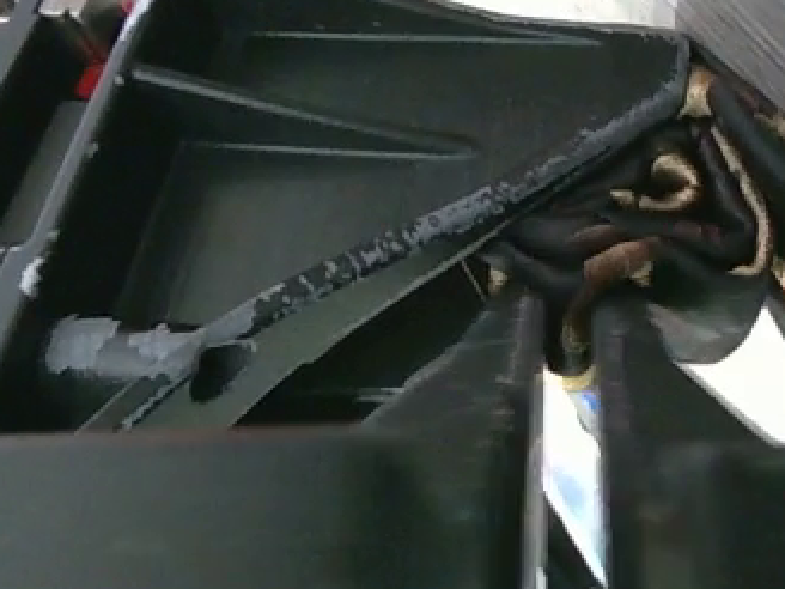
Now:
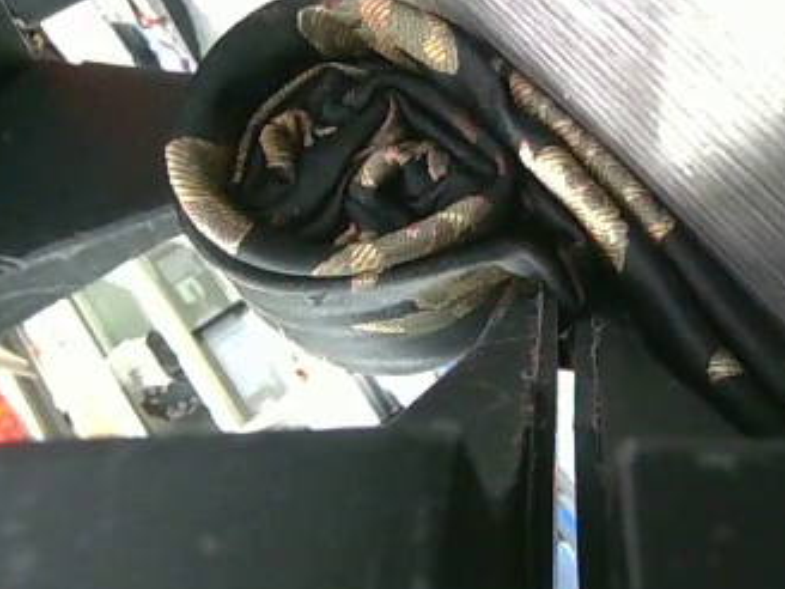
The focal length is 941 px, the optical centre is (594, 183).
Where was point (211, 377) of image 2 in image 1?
hidden
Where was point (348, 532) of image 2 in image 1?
on the gripper
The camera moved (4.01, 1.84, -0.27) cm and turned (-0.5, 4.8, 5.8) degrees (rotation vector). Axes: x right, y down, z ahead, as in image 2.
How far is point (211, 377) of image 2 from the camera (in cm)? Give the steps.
Same point in image 1: hidden, so can't triangulate
Estimated depth ≈ 255.6 cm
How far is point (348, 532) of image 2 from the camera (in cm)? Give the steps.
Same point in image 1: it moves with the camera, so can't triangulate
Estimated depth ≈ 3.9 cm
